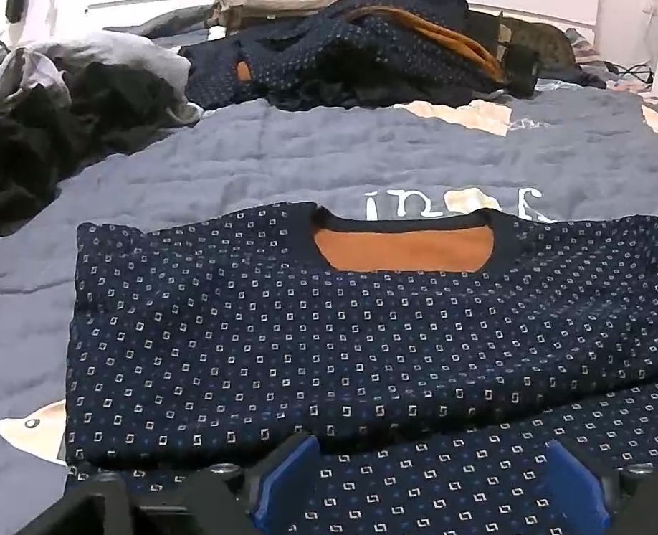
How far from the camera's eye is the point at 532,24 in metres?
1.33

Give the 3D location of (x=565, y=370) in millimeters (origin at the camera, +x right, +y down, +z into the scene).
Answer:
(128, 56, 268)

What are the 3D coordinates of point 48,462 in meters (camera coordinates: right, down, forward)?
(-0.147, 0.092, 0.232)

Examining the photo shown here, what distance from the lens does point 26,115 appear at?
476 millimetres

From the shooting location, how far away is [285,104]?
810mm

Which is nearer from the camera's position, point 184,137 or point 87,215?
point 87,215

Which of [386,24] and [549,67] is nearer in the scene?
[386,24]

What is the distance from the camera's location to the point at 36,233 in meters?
0.44

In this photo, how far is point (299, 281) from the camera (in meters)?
0.33

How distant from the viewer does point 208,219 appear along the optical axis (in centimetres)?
45.4

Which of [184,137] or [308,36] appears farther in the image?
[308,36]

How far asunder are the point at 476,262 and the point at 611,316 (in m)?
0.11

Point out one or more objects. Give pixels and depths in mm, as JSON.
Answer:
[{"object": "grey quilt", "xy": [246, 163], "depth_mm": 574}, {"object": "bed", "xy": [289, 163], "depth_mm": 573}, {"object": "navy patterned sweater", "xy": [347, 335], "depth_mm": 294}]

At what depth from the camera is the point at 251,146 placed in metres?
0.62

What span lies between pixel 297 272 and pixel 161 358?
10.7 centimetres

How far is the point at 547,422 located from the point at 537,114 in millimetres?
758

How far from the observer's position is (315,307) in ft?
1.02

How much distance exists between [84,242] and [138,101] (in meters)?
0.34
